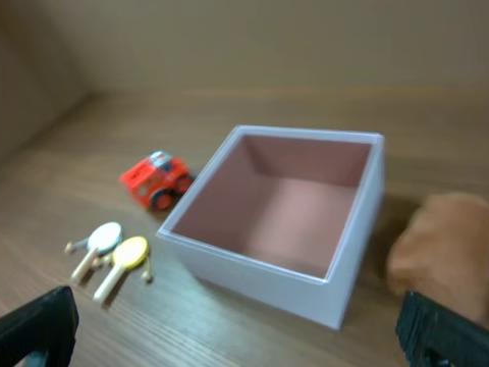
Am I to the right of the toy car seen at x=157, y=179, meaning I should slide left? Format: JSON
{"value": true}
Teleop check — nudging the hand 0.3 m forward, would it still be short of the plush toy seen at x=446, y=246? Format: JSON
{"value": false}
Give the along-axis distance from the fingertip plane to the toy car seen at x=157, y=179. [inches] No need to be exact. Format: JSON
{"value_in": 15}
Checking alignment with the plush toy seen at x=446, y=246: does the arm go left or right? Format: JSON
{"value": "right"}
